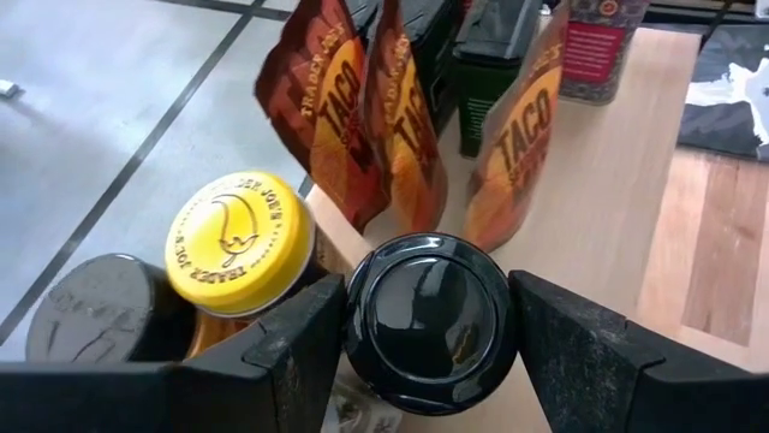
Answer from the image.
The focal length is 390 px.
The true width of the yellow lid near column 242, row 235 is 46 mm.
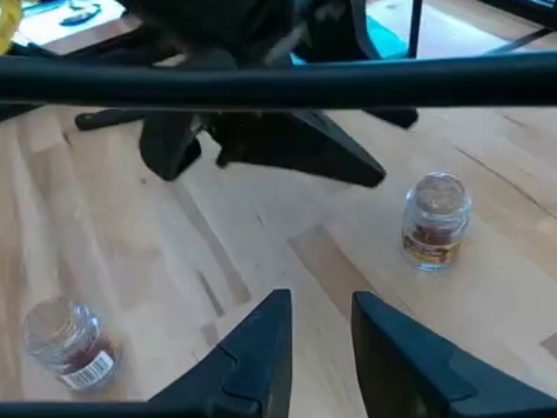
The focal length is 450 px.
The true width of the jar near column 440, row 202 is 38 mm.
